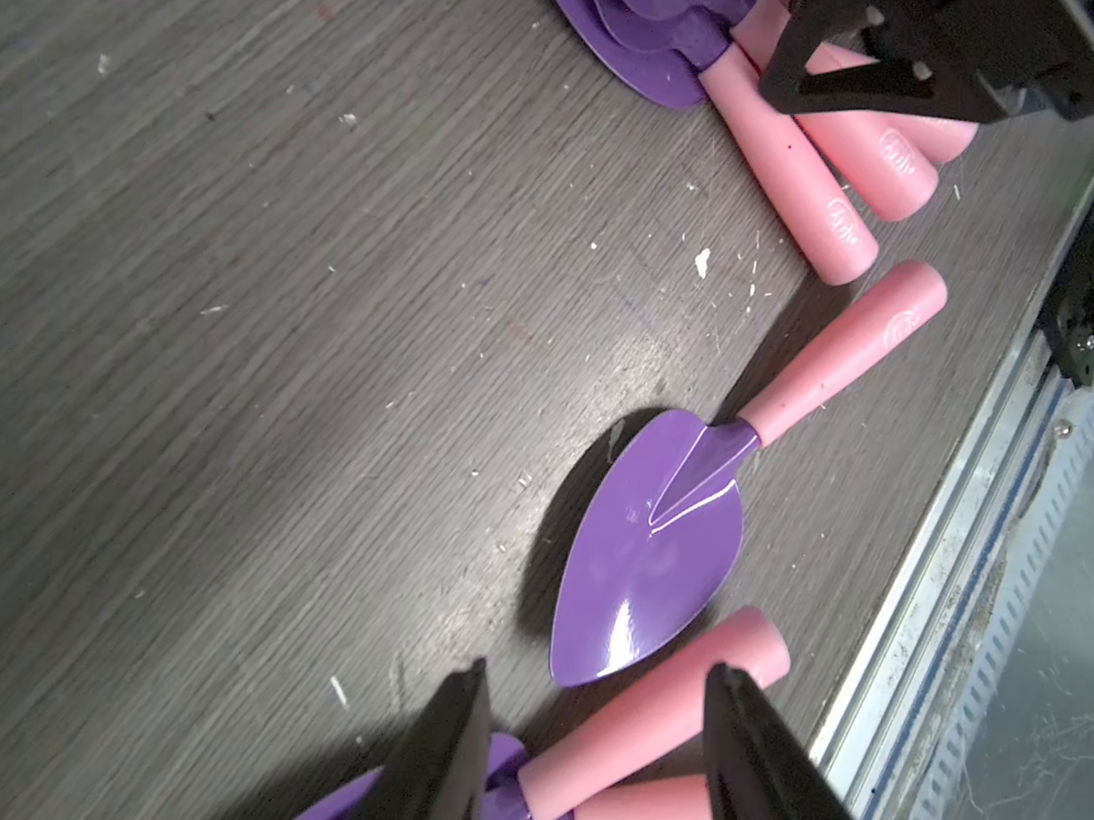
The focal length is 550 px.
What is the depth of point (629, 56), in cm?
19.2
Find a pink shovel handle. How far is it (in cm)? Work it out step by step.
Position in the image: (904, 298)
Edge pixels: (753, 425), (936, 272)
Apparent size = √((936 − 753)² + (425 − 272)²) = 239 px
Real size ≈ 9.8 cm
Depth = focal length × real size ÷ apparent size = 550 × 9.8 ÷ 239 = 22.6 cm
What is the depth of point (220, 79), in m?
0.14
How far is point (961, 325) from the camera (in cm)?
30.8
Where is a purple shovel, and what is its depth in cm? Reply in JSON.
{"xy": [657, 545], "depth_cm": 20.9}
